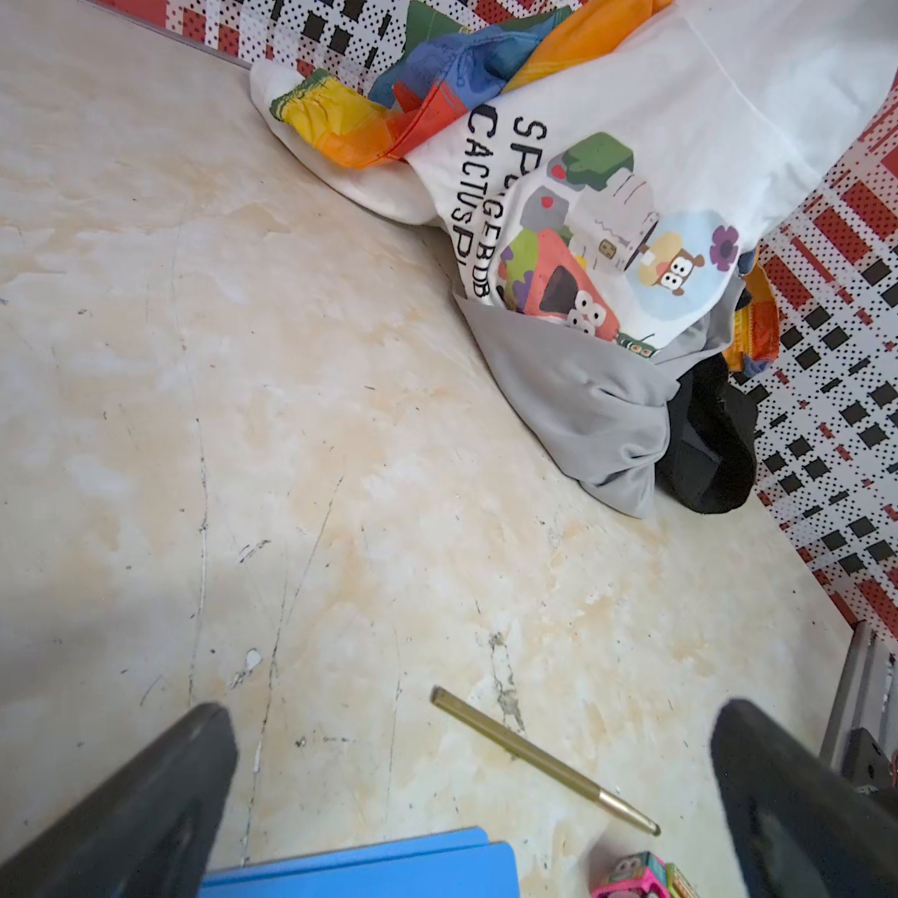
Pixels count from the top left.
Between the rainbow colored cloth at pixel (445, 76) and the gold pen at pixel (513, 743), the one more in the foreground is the gold pen.
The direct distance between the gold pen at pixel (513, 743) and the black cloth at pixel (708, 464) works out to 13.1in.
